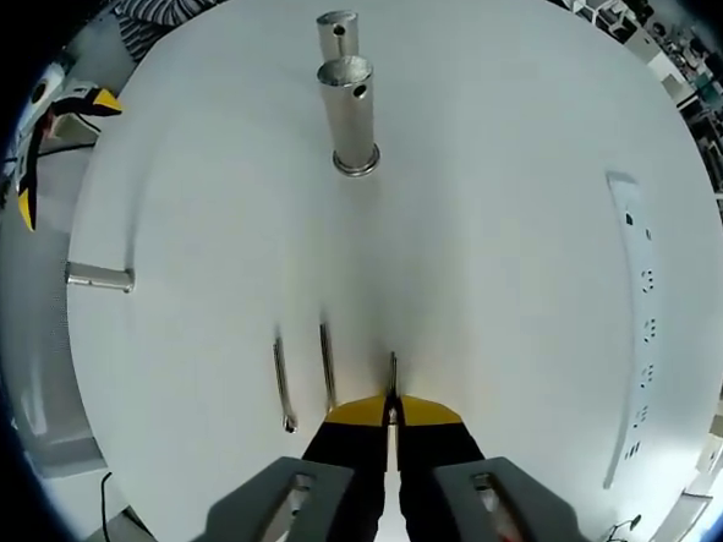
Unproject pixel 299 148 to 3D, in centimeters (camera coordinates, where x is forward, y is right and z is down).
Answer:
(14.1, -3.8, -7.4)

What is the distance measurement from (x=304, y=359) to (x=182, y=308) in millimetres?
86

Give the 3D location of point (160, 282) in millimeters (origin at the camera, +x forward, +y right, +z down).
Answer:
(137, -137, 6)

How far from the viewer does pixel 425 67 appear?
14.6 centimetres

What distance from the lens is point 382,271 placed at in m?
0.129

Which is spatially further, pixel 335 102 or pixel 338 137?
pixel 338 137

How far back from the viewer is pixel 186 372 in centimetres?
12.9

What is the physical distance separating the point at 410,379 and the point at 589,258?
141 millimetres

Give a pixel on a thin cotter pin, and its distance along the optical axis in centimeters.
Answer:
(393, 377), 12.2 centimeters

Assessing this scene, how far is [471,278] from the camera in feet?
0.413

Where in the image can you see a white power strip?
(647, 338)

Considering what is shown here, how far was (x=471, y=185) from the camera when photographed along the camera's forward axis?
5.20 inches

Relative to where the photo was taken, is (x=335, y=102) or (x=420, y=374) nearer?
(x=335, y=102)

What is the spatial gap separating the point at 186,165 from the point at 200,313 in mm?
108

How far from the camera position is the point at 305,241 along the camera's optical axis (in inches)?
5.25

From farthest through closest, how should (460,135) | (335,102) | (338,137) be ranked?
(460,135) > (338,137) > (335,102)

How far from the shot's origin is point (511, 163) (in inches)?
5.22

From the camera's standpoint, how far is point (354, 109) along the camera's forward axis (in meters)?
0.088

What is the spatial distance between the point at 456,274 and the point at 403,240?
0.033 meters
